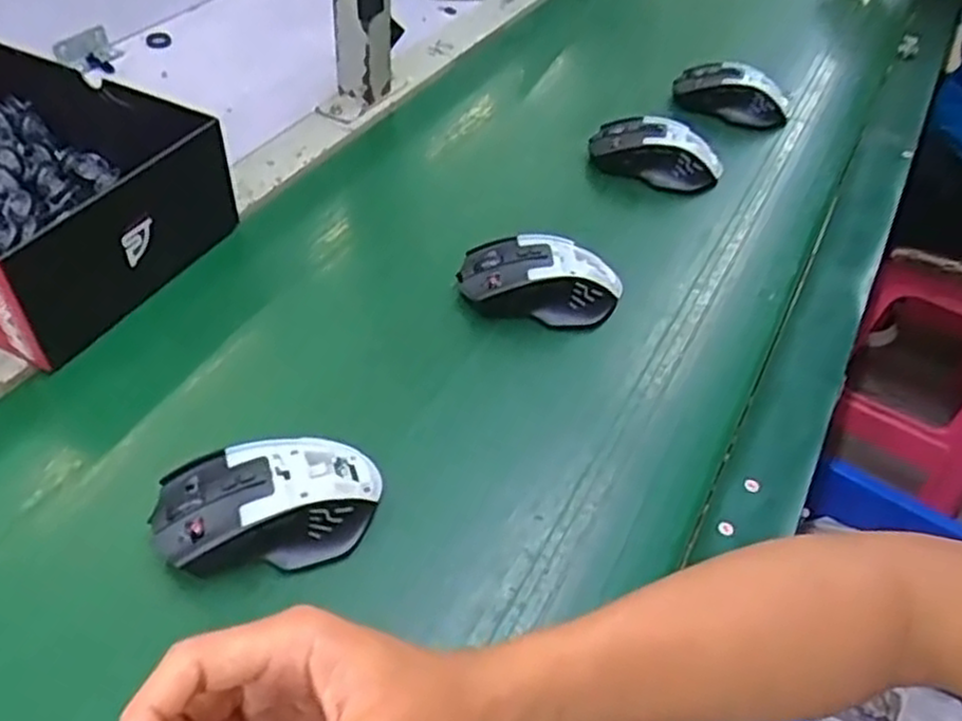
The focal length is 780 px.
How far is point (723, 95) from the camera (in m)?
0.748
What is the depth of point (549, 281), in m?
0.533
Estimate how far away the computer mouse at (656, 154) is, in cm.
68.3
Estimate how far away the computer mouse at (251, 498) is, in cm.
41.6
